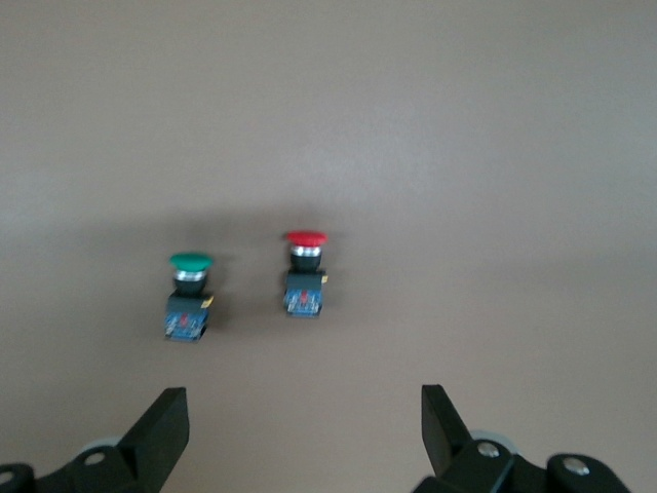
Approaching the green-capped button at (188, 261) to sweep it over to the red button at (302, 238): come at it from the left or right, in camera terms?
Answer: Left.
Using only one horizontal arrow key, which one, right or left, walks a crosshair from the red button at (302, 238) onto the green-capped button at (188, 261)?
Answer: Left.
